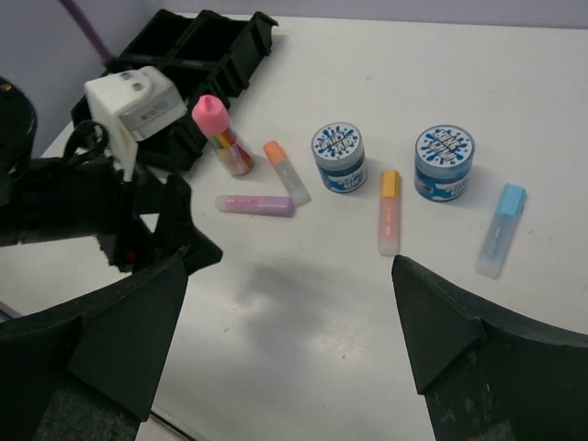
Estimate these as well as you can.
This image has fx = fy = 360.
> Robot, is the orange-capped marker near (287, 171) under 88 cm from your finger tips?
Yep.
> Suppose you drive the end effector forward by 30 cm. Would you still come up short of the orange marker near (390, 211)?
Nope.
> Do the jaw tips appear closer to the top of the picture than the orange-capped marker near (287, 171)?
Nope.
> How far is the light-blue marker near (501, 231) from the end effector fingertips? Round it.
Something like 34 cm.
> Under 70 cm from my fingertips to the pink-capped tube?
Yep.
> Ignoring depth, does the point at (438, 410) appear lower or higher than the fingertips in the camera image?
The point at (438, 410) is lower in the camera image.
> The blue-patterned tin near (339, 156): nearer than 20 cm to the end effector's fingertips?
Nope.
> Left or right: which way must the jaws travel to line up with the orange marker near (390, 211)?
Right!
